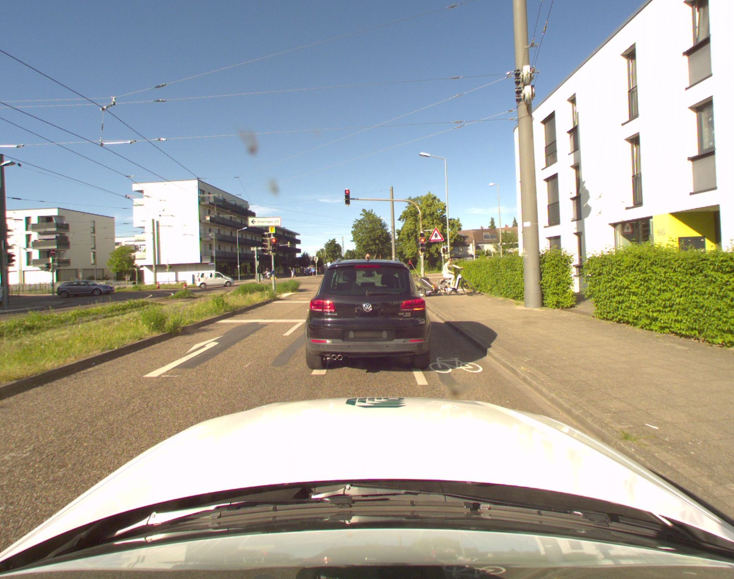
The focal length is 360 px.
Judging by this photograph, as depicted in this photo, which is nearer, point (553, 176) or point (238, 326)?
point (238, 326)

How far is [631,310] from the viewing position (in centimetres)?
727

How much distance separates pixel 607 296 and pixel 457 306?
15.6ft

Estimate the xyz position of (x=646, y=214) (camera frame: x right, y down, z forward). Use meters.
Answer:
(8.77, -2.35, 10.97)

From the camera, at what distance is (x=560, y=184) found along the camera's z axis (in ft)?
51.3

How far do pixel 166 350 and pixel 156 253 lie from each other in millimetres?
59039

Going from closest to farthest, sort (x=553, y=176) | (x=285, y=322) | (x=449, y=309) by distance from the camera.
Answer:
(x=285, y=322)
(x=449, y=309)
(x=553, y=176)

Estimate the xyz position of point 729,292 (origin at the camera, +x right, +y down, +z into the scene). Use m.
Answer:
(5.33, 0.03, 5.21)

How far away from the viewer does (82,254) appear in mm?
63957

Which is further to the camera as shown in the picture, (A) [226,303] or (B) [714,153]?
(A) [226,303]

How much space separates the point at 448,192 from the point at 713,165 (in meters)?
15.3

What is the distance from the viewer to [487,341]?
6669mm

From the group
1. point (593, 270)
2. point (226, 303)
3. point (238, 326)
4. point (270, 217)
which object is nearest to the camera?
point (593, 270)

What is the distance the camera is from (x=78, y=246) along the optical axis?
62998 millimetres

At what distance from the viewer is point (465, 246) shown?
230 feet

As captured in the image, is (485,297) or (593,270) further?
(485,297)

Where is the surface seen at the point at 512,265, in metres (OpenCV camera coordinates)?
(5.30, -0.89, 12.91)

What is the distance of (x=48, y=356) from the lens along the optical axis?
6.03 metres

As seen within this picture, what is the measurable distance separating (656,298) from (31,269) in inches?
3188

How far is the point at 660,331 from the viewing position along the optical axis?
6760 millimetres

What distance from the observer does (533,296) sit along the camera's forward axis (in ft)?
35.0

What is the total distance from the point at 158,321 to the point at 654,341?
9.68 meters

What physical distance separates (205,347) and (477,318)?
21.0 ft
